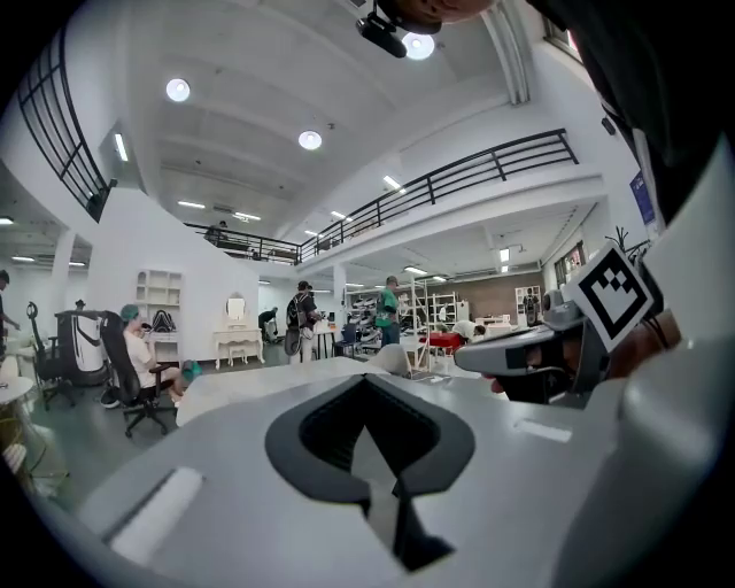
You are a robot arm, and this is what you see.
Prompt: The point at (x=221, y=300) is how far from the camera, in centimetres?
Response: 311 cm from the camera.

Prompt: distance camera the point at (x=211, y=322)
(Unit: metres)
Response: Depth: 2.91 m.

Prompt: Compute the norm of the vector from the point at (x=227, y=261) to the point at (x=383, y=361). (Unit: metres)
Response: About 3.86 m, straight-line.

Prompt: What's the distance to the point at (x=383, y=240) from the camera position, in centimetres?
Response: It's roughly 364 cm from the lens.

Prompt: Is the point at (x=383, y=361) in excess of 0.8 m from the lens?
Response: yes

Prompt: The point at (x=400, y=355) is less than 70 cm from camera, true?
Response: no

